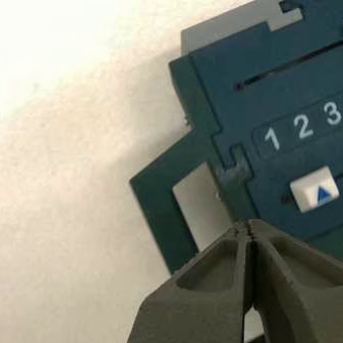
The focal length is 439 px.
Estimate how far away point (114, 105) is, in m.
0.280
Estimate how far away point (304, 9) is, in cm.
19.7
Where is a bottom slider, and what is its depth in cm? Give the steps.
Position in the image: (314, 191)
Opposite edges: (294, 199), (335, 180)
Size in pixels = √((335 - 294)² + (199 - 180)²) = 45 px
Physical size ≈ 1.9 cm
Depth = focal length × physical size / size in pixels = 439 × 1.9 / 45 = 18.5 cm
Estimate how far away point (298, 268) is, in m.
0.100
